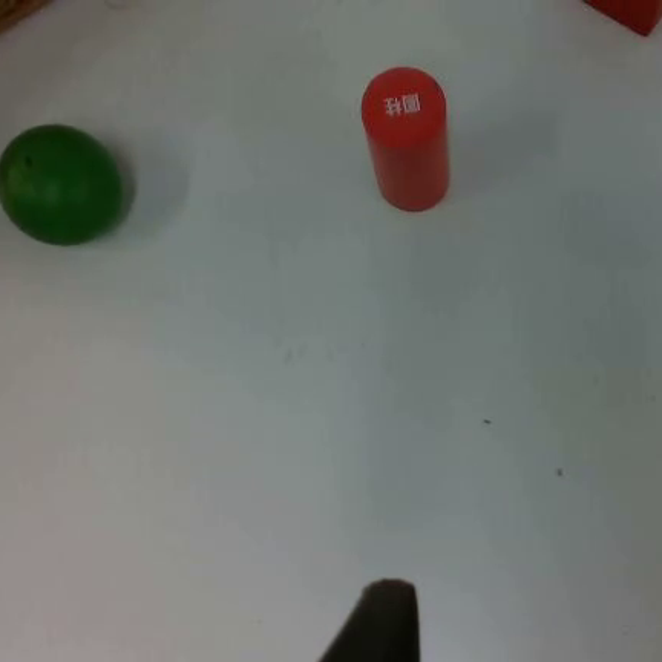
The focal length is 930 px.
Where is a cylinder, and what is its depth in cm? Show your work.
Pixel: (408, 140)
Edge pixels: (369, 140), (448, 138)
Apparent size = √((448 − 369)² + (140 − 138)²) = 79 px
Actual size ≈ 2.9 cm
Depth = focal length × actual size / apparent size = 930 × 2.9 / 79 = 34.1 cm
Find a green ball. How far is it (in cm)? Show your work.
Pixel: (57, 186)
Edge pixels: (7, 213), (115, 155)
Apparent size = √((115 − 7)² + (213 − 155)²) = 123 px
Actual size ≈ 4.4 cm
Depth = focal length × actual size / apparent size = 930 × 4.4 / 123 = 33.3 cm
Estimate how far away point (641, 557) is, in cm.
34.5
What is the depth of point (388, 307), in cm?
36.8
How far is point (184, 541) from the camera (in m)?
0.349
